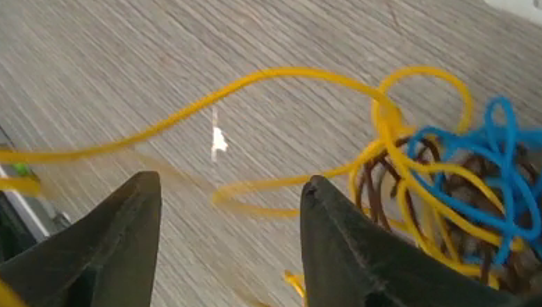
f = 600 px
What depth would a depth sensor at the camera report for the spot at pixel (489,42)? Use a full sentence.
From the look of it, the spot at pixel (489,42) is 0.199 m from the camera.
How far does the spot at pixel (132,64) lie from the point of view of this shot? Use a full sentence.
Measured from the camera, the spot at pixel (132,64) is 0.299 m away.
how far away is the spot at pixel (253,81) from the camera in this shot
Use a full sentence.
In this image, the depth of the spot at pixel (253,81) is roughly 0.254 m.
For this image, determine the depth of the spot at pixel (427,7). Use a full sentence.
In camera coordinates, the spot at pixel (427,7) has a depth of 0.211 m.
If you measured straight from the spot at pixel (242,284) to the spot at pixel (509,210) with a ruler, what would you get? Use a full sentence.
Measured in 3D, the distance from the spot at pixel (242,284) to the spot at pixel (509,210) is 0.117 m.
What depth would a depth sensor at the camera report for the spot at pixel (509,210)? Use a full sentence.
The spot at pixel (509,210) appears at a camera distance of 0.186 m.
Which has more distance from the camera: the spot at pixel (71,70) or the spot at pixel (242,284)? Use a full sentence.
As for the spot at pixel (242,284) and the spot at pixel (71,70), the farther away is the spot at pixel (71,70).
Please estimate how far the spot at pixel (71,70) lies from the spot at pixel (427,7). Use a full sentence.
Measured in 3D, the distance from the spot at pixel (71,70) to the spot at pixel (427,7) is 0.203 m.
